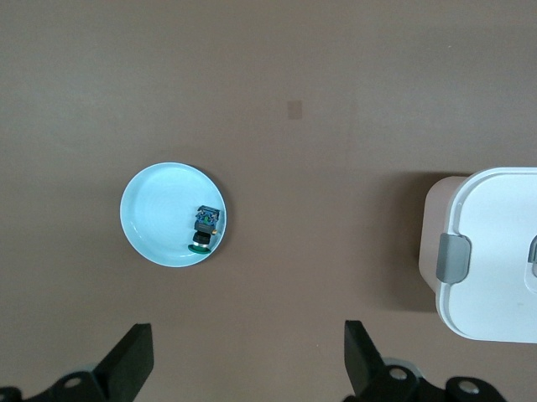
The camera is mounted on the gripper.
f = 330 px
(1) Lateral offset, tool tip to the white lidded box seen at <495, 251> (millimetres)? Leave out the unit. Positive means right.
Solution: 299
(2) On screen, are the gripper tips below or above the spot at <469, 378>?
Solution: above
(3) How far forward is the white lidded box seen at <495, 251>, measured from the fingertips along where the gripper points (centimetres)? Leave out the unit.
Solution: 25.0
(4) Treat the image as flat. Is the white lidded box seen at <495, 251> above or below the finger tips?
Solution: above
